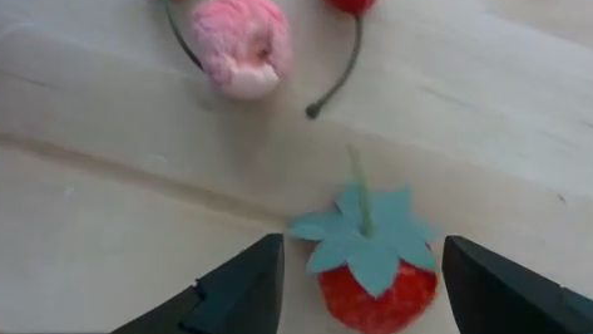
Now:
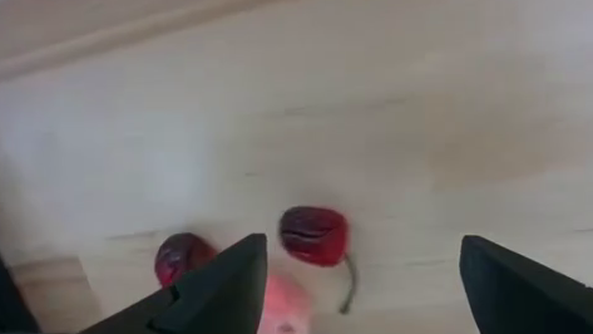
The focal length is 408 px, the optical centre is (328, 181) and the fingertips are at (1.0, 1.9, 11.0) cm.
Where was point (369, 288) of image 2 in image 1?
[354, 95]
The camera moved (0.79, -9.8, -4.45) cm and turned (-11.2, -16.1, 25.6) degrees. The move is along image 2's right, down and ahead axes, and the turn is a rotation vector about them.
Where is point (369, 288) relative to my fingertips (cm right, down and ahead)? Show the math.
Same point in image 1: (354, 95)
Lens distortion: small
Without the rotation = (354, 95) rotated by (11.2, 16.1, -25.6) degrees = (412, -27)
Disparity in y = -27 - 288 = -315 px
Pixels from centre = -27 - 181 = -208 px
Depth = (focal length · move down - pixels from centre · move ahead) / disparity = (408 · (-9.8) - (-208) · (-4.45)) / (-315) = (-3998.4 - 925.6) / (-315) = -4924 / (-315) = 15.6 cm
Right of the camera = (x - centre x) · depth / focal length = (369 - 328) · 15.6 / 408 = 1.6 cm
Down from the camera = (y - centre y) · depth / focal length = (288 - 181) · 15.6 / 408 = 4.1 cm
From the fingertips = (right, down, depth) - fingertips = (1.6, 4.1, 15.6) - (1.0, 1.9, 11.0) = (0.6, 2.2, 4.6) cm
Would the fingertips close on that exact spot? no
